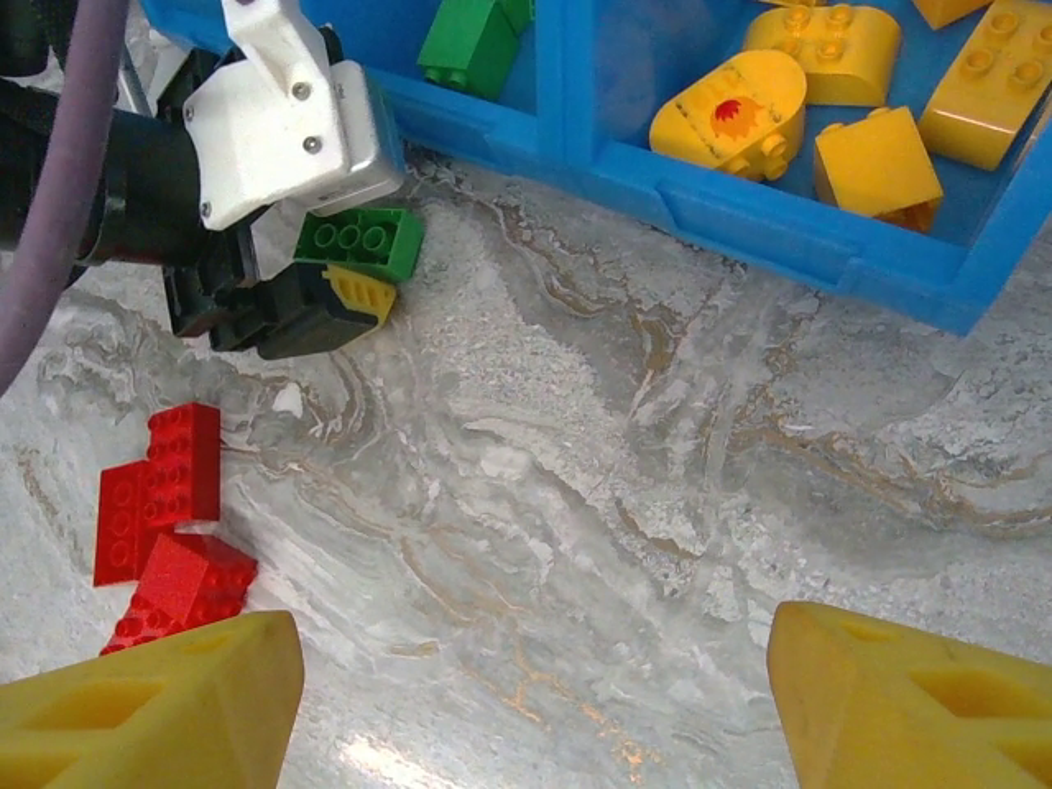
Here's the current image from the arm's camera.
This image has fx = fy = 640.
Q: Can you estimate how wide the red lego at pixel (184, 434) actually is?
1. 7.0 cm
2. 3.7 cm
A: 2.
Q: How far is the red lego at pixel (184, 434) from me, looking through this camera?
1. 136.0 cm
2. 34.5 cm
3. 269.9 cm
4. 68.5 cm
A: 2.
